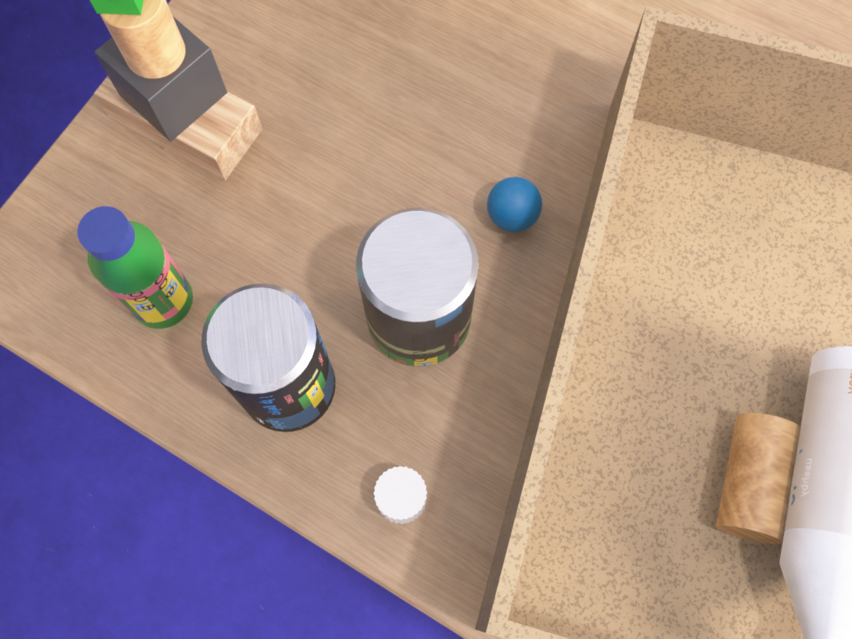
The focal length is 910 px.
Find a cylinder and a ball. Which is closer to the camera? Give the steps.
Cylinder: pixel (759, 478), depth: about 57.2 cm
Ball: pixel (514, 204), depth: about 63.5 cm
Comparison: 57.2 < 63.5
Closer to the camera: cylinder
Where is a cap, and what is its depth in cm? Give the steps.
Position in the image: (400, 495)
Opposite edges: (400, 466), (400, 523)
Span in pixels = 523 - 466 = 57 px
True span: about 3.6 cm
Depth = focal length * true span / span in pixels = 910 * 3.6 / 57 = 57.5 cm
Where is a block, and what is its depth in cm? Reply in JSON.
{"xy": [170, 91], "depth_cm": 61.3}
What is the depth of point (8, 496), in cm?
137.7
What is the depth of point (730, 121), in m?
0.664
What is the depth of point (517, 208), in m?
0.636
